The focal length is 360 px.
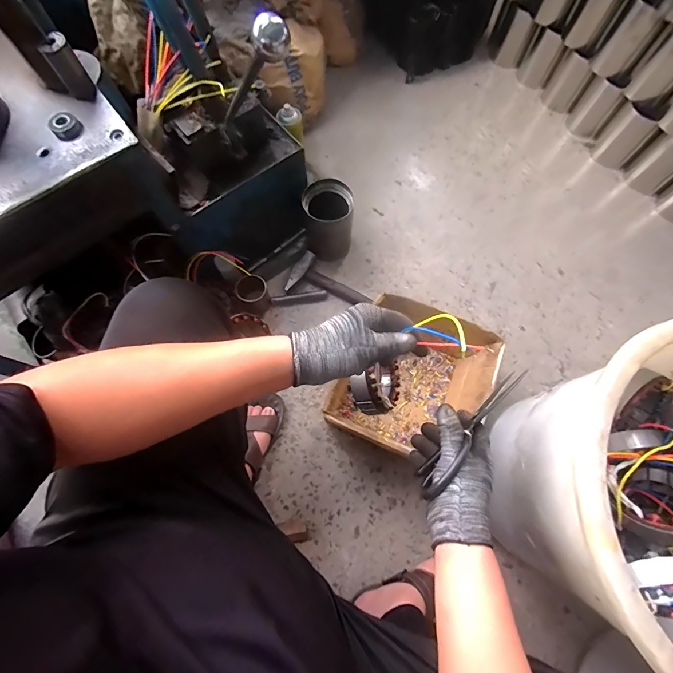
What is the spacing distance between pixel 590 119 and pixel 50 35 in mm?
1301

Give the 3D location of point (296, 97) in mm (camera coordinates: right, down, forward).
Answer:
(-113, -669, 1011)

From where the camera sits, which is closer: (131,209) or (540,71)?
(131,209)

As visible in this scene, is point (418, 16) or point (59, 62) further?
point (418, 16)

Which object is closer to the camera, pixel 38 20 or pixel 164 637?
pixel 164 637

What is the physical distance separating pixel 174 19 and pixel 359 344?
22.92 inches

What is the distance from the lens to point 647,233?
1107mm

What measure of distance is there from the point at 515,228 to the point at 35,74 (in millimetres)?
1089

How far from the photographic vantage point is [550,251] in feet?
3.358

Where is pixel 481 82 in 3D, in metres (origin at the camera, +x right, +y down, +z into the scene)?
(0.481, -0.845, 1.203)

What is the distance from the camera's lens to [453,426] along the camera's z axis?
413mm

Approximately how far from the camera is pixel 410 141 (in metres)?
1.078

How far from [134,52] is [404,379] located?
2.748 feet

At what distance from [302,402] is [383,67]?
1.126m

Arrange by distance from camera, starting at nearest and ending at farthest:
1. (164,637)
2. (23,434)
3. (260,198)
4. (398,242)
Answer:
1. (164,637)
2. (23,434)
3. (260,198)
4. (398,242)

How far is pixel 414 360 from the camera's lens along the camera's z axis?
86.0 centimetres

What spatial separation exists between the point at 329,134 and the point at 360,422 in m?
0.846

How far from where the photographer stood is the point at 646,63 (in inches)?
35.43

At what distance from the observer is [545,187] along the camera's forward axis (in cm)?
108.9

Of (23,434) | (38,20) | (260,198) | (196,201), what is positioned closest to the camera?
(23,434)

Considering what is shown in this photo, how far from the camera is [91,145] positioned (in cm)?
52.6

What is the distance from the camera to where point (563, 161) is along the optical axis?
1.169m

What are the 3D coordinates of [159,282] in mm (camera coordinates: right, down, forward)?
(-213, -65, 434)
